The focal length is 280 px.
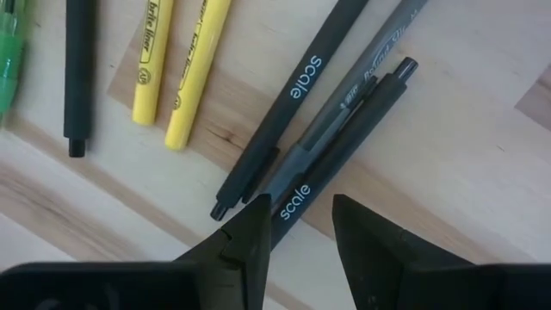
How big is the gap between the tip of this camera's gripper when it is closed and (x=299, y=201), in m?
0.010

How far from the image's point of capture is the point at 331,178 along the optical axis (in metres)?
0.118

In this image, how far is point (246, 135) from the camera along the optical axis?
0.124m

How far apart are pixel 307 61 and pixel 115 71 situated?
86 millimetres

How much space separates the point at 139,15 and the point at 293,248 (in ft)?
0.408

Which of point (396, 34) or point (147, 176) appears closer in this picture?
point (396, 34)

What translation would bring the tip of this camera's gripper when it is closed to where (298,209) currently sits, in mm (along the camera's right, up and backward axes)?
(-2, -4, -11)

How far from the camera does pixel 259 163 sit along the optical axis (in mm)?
118

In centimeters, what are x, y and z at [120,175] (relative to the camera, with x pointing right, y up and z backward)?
(-7.6, -0.8, -13.4)

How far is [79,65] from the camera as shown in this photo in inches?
4.68

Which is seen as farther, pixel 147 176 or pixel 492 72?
pixel 147 176

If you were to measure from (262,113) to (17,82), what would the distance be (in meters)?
0.116

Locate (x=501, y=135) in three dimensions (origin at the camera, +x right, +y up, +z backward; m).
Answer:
(0.092, 0.009, -0.114)

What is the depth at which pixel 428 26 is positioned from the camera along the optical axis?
10.9cm

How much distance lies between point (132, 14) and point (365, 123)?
0.109m

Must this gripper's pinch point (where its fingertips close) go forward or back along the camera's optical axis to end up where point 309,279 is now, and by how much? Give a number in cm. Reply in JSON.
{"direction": "forward", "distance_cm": 2.5}

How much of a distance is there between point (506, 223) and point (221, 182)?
12.7 centimetres

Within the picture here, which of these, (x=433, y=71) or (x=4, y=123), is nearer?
(x=433, y=71)

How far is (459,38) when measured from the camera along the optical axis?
0.109 metres

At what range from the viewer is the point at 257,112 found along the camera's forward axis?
122 mm

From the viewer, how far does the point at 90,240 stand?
5.65 inches

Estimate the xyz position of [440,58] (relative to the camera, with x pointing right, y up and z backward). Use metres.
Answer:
(0.065, 0.039, -0.111)

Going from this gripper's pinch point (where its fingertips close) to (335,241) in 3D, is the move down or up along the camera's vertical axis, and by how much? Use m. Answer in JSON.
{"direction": "down", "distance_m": 0.020}

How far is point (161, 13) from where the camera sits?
11.0 cm

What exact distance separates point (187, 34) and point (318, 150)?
7.4 cm
